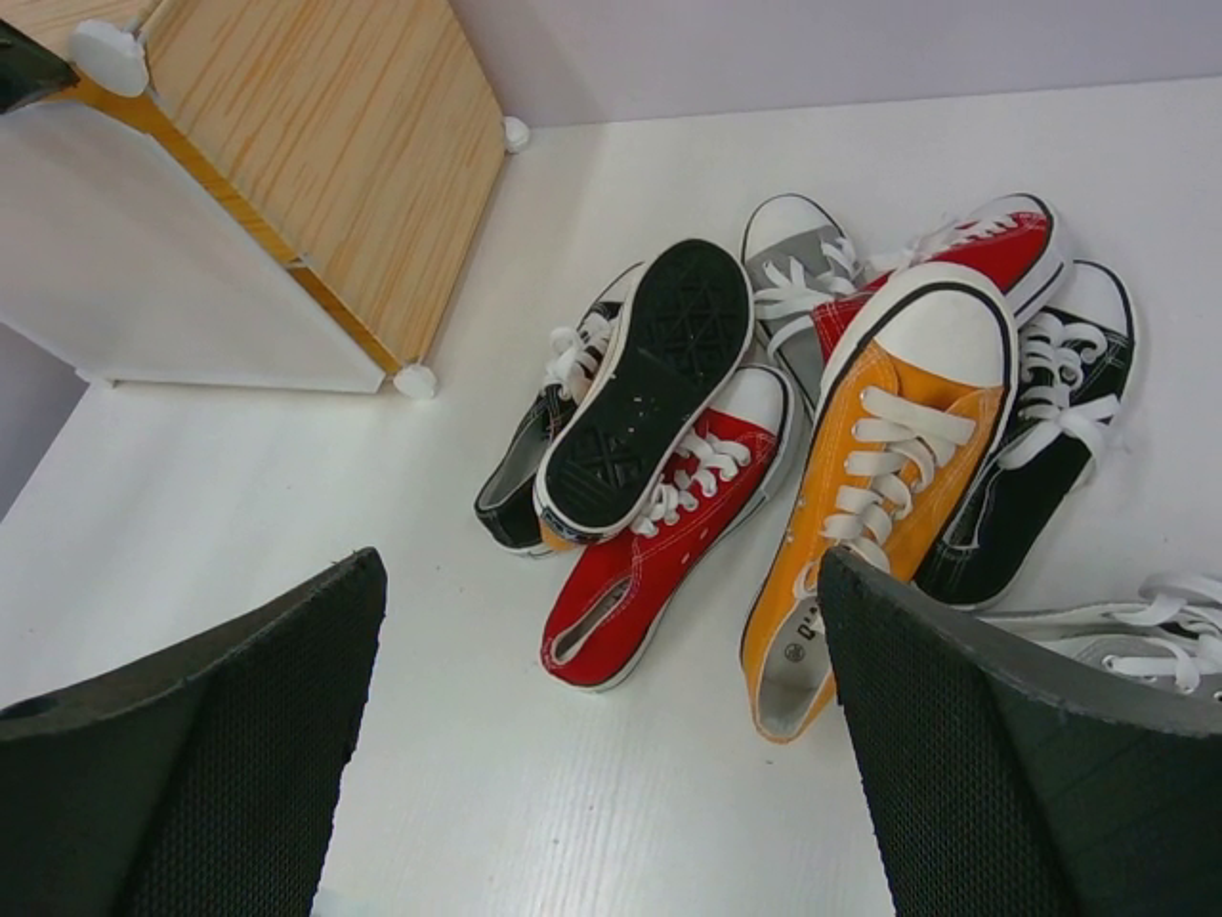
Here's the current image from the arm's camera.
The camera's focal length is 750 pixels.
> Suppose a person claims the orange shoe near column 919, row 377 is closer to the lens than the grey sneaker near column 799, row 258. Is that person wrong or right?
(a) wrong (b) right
b
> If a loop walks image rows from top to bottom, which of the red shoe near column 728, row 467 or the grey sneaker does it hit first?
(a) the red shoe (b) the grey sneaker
b
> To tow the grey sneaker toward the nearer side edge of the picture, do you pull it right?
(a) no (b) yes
b
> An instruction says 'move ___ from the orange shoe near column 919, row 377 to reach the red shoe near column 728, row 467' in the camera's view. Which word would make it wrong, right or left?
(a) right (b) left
a
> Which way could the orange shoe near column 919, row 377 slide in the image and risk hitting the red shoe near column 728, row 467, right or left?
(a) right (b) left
b
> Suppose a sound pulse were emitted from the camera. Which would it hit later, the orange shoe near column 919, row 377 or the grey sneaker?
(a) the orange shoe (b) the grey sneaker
b
